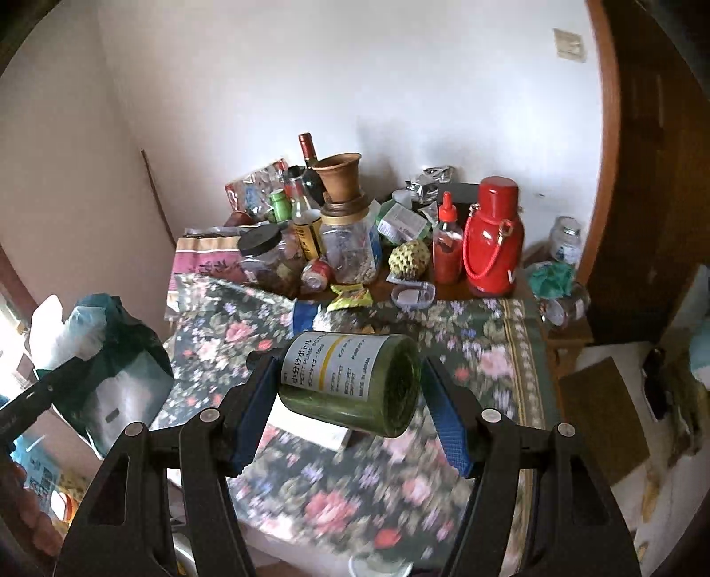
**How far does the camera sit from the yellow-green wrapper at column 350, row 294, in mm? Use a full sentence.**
The distance from the camera to the yellow-green wrapper at column 350, row 294 is 484 millimetres.

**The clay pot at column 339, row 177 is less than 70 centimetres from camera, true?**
yes

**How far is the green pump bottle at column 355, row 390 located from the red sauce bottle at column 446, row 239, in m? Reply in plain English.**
Straight-line distance, the green pump bottle at column 355, row 390 to the red sauce bottle at column 446, row 239: 0.417 metres.

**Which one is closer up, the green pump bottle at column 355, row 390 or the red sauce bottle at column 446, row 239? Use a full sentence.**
Comparing how far the green pump bottle at column 355, row 390 and the red sauce bottle at column 446, row 239 are from the camera, the nearer is the green pump bottle.

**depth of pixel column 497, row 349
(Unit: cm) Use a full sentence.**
Pixel column 497, row 349 lies at roughly 36.2 centimetres from the camera.

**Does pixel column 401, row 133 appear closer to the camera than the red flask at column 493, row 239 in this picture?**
no

